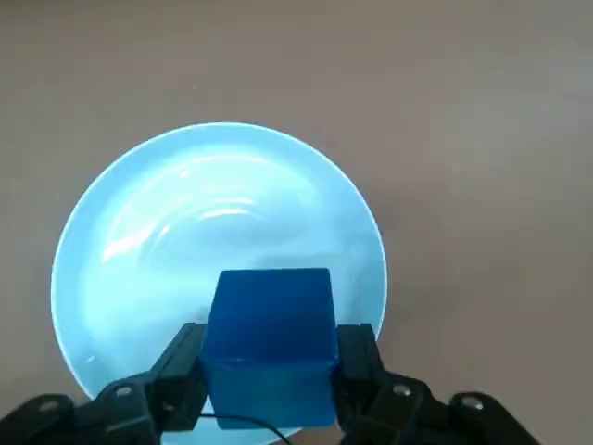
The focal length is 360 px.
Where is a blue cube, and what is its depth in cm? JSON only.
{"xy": [272, 331], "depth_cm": 12.3}
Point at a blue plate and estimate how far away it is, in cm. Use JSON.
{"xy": [185, 231], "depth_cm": 21.3}
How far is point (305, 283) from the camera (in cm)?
14.2
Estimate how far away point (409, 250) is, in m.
0.248
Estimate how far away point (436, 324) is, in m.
0.252
